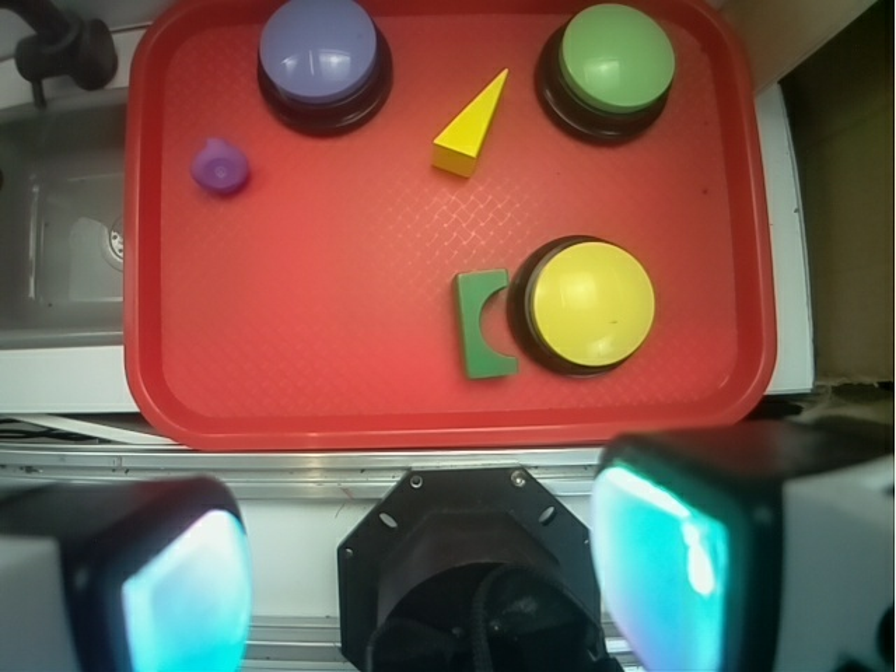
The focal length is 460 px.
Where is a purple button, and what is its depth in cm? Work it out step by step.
Pixel: (324, 53)
Edges: (259, 67), (389, 67)
Apparent size = 389 - 259 = 130 px
Real size ≈ 7.8 cm
Distance from the camera = focal length × real size / apparent size = 460 × 7.8 / 130 = 27.6 cm
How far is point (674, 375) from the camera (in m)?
0.295
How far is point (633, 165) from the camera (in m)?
0.300
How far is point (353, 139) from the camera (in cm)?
29.7
